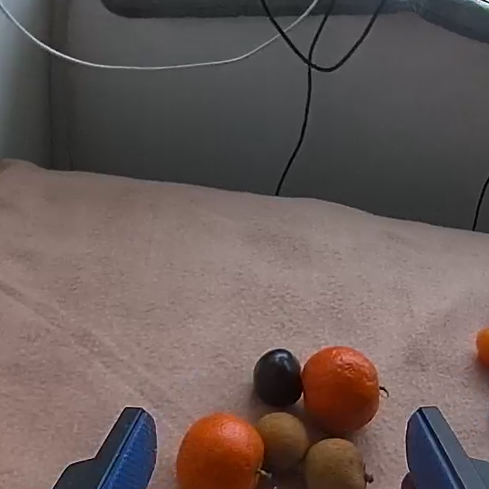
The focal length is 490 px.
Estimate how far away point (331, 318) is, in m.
0.291
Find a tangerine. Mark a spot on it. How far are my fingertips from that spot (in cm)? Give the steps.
Where the fingertips would meet: at (280, 416), depth ≈ 13.1 cm
Tangerine: at (222, 450), depth ≈ 17.4 cm
Forward = object depth - fingertip depth = 17.4 - 13.1 = 4.3 cm
Right of the fingertips ≈ -2.2 cm
Down from the fingertips ≈ 2.5 cm
Straight-line distance = √(forward² + right² + down²) = √(4.3² + (-2.2)² + 2.5²) = 5.4 cm
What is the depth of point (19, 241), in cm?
28.4
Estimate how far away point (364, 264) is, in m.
0.336
